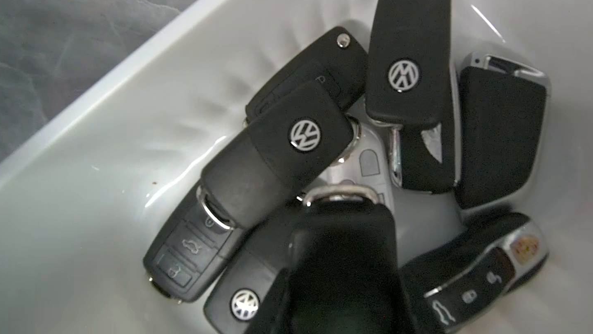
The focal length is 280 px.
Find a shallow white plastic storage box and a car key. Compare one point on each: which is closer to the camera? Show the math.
Shallow white plastic storage box: pixel (45, 305), depth ≈ 10.1 cm
Car key: pixel (503, 88), depth ≈ 12.8 cm
Comparison: 10.1 < 12.8
Closer to the camera: shallow white plastic storage box
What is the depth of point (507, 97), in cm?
12.7
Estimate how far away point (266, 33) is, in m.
0.113
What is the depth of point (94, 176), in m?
0.105
